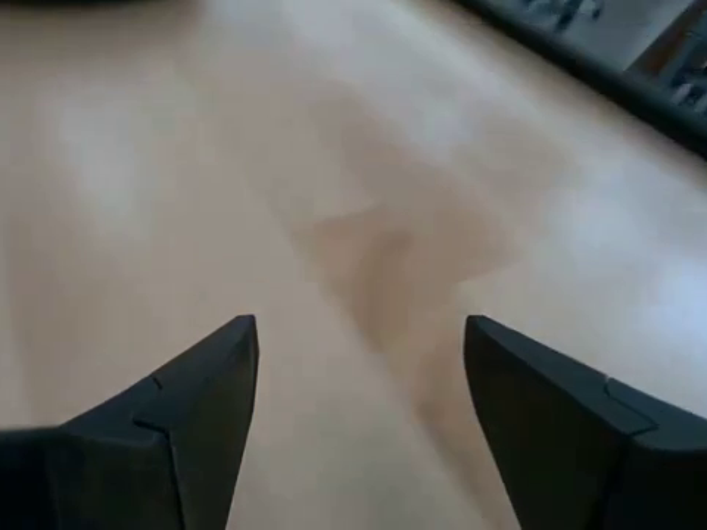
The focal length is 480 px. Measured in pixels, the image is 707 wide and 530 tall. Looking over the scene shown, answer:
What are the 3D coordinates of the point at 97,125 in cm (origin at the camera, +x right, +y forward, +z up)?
(-11.2, 20.3, 6.1)

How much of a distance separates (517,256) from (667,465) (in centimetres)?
15.8

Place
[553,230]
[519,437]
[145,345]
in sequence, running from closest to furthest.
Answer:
[519,437] < [145,345] < [553,230]

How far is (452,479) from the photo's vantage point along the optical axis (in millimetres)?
132

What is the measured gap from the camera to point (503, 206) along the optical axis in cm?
23.3

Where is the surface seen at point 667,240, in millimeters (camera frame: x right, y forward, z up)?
(153, 246, 12)

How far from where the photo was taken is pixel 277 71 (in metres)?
0.28

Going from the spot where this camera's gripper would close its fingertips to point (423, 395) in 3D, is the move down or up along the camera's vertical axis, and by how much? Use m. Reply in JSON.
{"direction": "down", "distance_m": 0.021}

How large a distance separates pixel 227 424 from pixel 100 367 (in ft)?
0.23

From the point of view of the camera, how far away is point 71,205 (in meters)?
0.17

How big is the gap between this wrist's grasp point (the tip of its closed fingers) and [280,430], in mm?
39

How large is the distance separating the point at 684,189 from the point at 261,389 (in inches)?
10.93

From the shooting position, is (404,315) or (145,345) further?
(404,315)

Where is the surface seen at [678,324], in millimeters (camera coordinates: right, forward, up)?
(130, 202, -24)

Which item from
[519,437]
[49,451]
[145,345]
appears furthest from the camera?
[145,345]

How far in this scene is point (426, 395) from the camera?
0.488 ft

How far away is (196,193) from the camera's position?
187 millimetres

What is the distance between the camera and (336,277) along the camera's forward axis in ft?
0.57

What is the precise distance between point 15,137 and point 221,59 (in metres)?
0.13

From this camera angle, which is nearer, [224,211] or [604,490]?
[604,490]

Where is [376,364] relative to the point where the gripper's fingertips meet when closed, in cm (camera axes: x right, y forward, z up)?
(0.5, 4.2, -1.2)

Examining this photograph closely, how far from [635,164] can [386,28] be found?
20.0 cm

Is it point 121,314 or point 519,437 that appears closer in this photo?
point 519,437

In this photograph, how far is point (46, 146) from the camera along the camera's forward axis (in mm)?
186

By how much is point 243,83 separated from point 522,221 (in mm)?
162

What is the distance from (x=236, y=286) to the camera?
6.29 inches

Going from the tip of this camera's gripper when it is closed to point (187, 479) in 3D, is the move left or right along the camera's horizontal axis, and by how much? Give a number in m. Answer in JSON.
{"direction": "left", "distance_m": 0.024}
